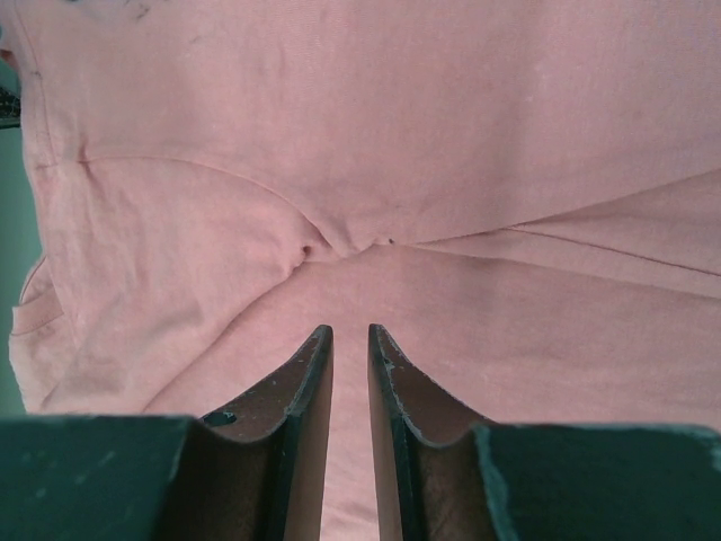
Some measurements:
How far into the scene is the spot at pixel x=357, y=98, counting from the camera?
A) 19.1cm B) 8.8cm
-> A
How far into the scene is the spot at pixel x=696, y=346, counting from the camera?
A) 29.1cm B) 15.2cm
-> B
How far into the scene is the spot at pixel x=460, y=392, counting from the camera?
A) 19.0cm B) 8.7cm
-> A
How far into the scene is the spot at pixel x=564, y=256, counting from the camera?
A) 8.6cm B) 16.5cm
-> B
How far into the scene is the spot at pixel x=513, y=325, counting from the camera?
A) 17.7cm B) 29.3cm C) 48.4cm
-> A
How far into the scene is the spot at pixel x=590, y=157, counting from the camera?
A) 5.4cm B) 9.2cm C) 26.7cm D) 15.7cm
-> D
